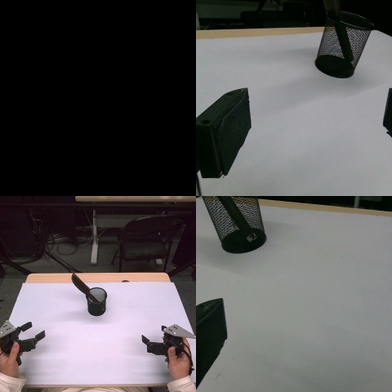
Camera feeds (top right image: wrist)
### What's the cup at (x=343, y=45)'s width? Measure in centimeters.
roughly 7.8 cm

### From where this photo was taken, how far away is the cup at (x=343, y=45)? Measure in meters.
About 0.301 m from the camera.

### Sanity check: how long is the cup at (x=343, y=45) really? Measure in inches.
Probably 5.0 in.

